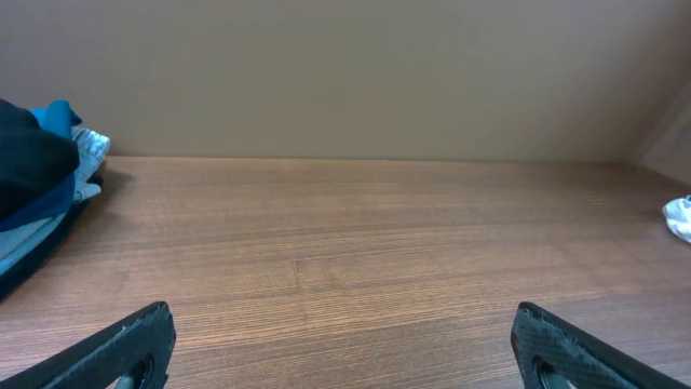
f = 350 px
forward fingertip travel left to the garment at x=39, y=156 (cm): 23.4
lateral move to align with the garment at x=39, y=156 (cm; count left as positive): 28.6
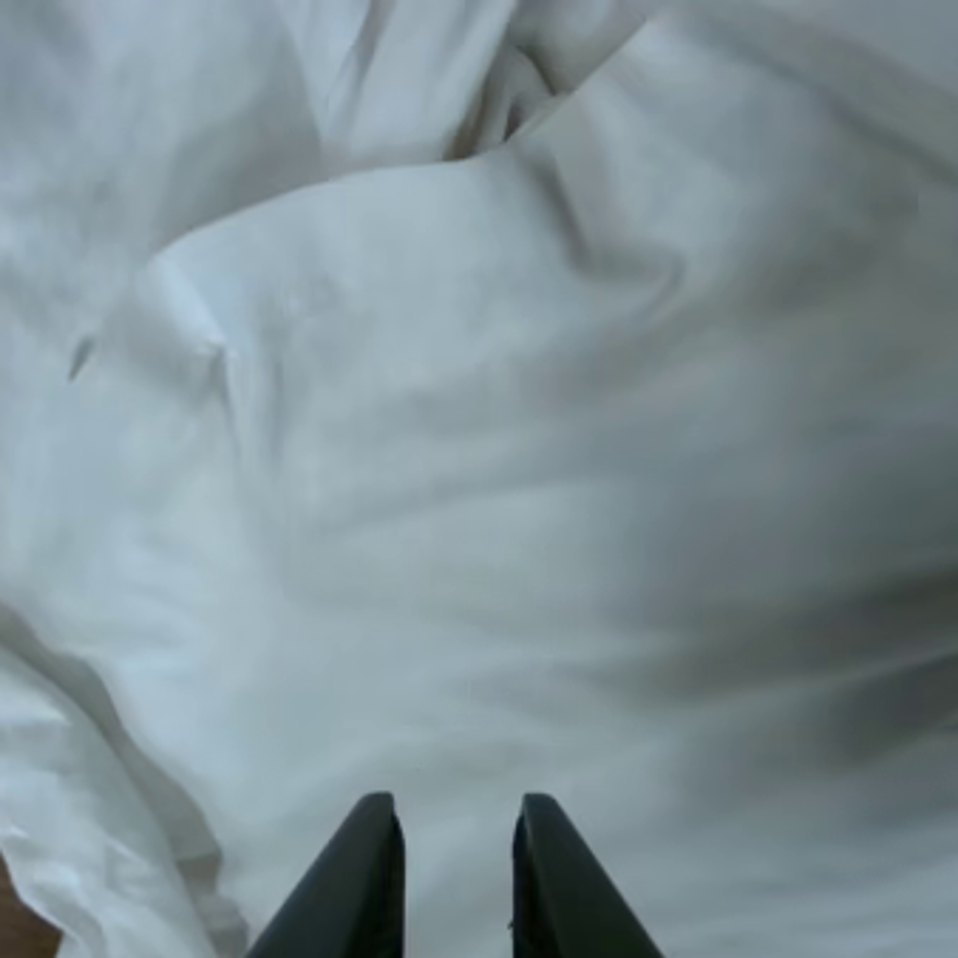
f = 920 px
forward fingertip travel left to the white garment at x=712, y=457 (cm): 13.7
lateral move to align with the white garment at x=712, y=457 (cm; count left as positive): -6.0
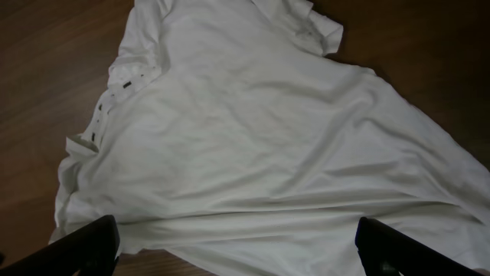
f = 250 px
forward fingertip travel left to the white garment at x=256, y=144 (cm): 24.9
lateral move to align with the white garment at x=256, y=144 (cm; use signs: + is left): -1.8
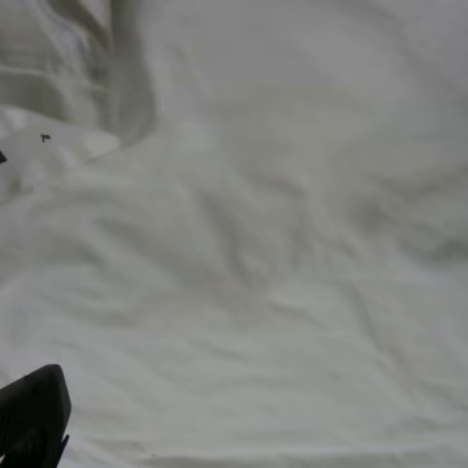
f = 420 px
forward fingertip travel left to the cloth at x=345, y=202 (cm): 8.0
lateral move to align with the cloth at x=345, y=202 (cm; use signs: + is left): -2.5
